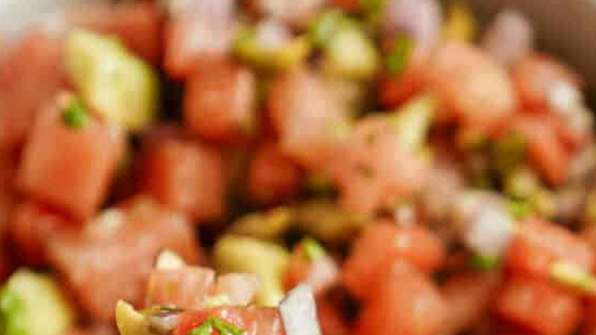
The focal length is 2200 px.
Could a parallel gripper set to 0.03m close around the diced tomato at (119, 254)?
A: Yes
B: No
A
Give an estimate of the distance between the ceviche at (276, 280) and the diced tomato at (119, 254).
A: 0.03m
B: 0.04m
A
